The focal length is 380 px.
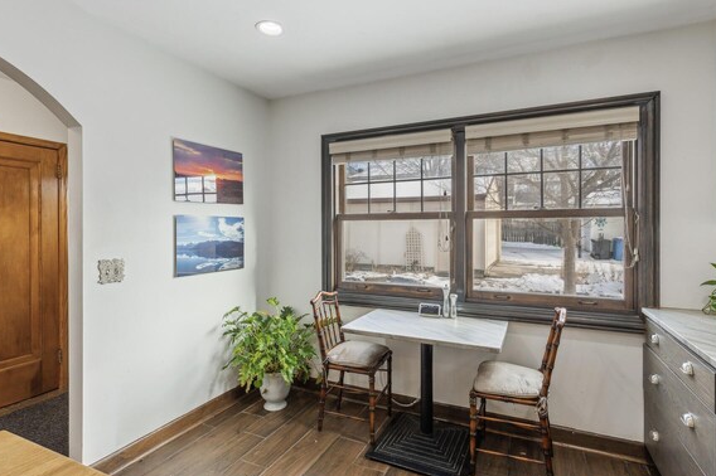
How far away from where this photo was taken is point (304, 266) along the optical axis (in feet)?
11.3

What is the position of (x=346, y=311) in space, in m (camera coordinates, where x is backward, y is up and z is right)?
(-3.28, -0.63, -0.10)

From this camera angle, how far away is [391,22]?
89.1 inches

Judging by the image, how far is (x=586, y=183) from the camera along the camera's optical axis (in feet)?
8.35

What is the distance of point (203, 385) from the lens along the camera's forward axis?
2956 millimetres

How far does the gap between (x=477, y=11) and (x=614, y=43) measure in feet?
3.25

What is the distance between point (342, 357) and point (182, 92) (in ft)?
7.27

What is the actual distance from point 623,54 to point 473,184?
1205 mm

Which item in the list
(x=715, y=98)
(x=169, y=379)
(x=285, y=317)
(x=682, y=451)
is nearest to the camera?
(x=682, y=451)

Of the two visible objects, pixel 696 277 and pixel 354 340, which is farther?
pixel 354 340

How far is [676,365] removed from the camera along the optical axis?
1821 mm

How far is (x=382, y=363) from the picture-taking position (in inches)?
109

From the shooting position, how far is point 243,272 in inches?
132

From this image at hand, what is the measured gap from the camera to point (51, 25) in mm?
2049

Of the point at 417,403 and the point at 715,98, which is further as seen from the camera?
the point at 417,403

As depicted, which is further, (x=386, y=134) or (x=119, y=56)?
(x=386, y=134)

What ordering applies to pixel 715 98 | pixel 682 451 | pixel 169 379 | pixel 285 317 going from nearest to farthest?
pixel 682 451 → pixel 715 98 → pixel 169 379 → pixel 285 317

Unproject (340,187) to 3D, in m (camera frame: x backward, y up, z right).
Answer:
(-3.40, 0.45, -0.15)

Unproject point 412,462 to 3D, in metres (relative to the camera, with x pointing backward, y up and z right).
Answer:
(-2.30, -1.36, 0.33)

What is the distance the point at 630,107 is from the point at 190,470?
11.4ft

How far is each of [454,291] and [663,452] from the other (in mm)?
1457

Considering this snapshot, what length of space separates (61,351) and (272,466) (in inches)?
96.4

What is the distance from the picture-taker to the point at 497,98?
271cm
